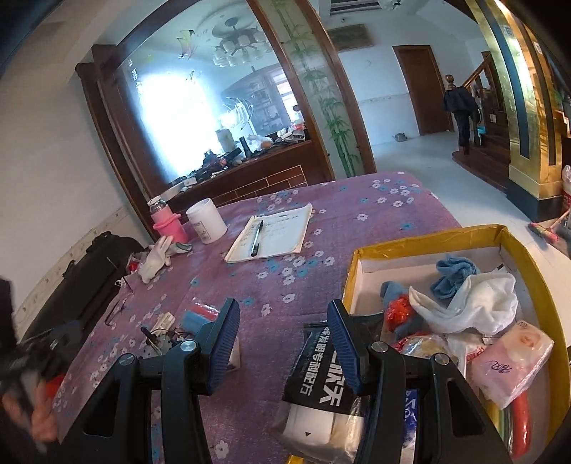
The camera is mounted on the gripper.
Is the separation between point [196, 84] and the camera under 0.5 m? Yes or no? No
the depth at point [421, 181]? Reply in plain English. Close to 1.96 m.
Which has the larger distance to the camera, point [330, 107] or point [137, 185]? Reply in plain English. Point [137, 185] is more distant.
How far is point [162, 126] from where the picture was taken? Reply in plain English. I'd estimate 1.40 m.
i need the depth for point [298, 284]
Reply in plain English. I'd estimate 0.33 m.
